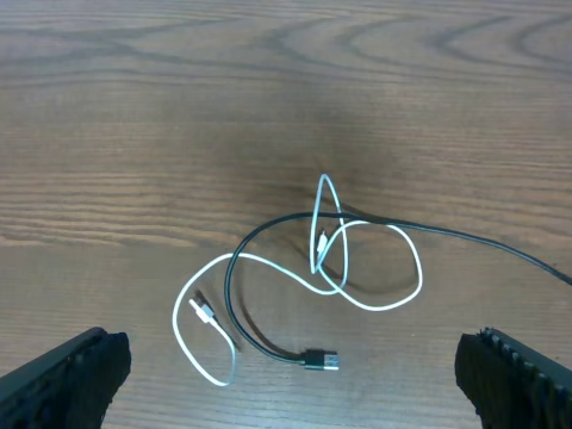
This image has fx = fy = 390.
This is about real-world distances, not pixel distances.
The distance from point (529, 166) to point (211, 412) is 15.6 inches.
Looking at point (62, 389) and point (136, 221), the camera sits closer to point (62, 389).
The camera is separated from point (211, 412) by 13.5 inches.
The direct distance between point (234, 269) and point (136, 221) works out to 4.6 inches.
